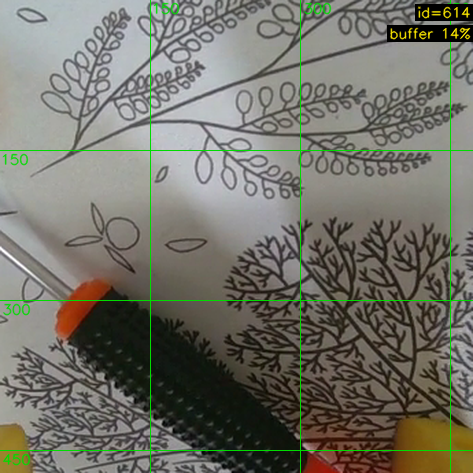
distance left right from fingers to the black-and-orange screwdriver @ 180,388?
left by 5 mm
